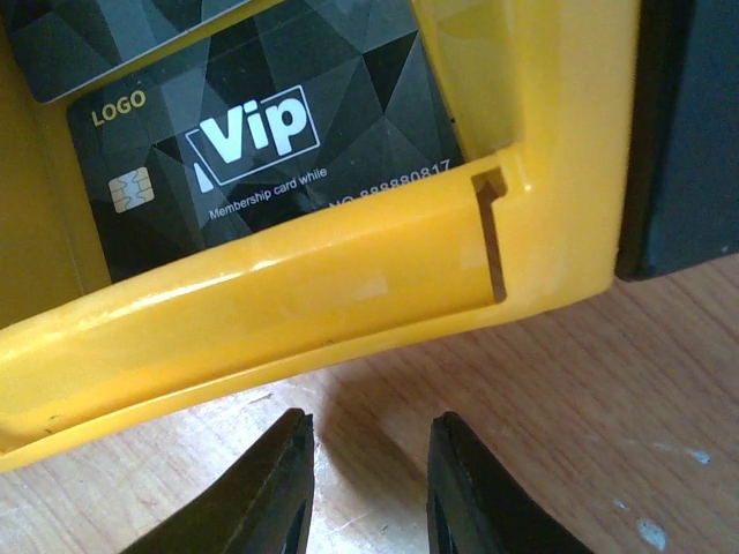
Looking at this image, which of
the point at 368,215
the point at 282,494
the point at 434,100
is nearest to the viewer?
the point at 368,215

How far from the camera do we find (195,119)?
4.04 inches

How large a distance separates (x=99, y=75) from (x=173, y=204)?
37mm

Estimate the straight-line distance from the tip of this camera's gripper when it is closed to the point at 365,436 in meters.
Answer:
0.007

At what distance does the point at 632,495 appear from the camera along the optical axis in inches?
3.55

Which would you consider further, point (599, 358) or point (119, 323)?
point (599, 358)

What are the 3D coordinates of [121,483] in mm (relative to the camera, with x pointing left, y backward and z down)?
(63, -114, 53)

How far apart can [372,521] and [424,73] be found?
0.097 m

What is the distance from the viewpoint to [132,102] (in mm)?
107

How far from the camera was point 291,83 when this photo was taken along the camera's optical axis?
9.7 cm

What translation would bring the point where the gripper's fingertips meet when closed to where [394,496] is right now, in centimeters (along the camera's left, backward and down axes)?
(-0.4, -0.4, 1.7)

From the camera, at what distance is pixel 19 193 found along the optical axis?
98mm

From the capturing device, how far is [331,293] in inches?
2.08

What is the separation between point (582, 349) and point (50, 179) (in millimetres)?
126

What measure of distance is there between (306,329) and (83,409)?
34mm

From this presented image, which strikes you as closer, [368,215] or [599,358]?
[368,215]

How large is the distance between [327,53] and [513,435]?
0.294 ft

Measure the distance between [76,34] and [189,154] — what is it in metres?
0.041

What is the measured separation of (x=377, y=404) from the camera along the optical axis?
10.1 centimetres

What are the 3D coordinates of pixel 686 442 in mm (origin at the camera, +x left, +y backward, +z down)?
(-63, -88, 33)

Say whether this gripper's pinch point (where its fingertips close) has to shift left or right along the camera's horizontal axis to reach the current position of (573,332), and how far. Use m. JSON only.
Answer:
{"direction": "right", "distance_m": 0.041}

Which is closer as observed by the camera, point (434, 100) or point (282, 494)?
point (282, 494)

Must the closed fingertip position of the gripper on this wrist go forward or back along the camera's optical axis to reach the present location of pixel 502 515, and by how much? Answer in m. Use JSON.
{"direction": "back", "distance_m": 0.040}

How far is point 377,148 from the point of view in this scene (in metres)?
0.092

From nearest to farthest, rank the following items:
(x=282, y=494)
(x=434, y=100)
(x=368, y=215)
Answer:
(x=368, y=215) → (x=282, y=494) → (x=434, y=100)

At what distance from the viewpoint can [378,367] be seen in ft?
0.331

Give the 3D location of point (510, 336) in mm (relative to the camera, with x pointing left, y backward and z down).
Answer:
(-30, -95, 13)
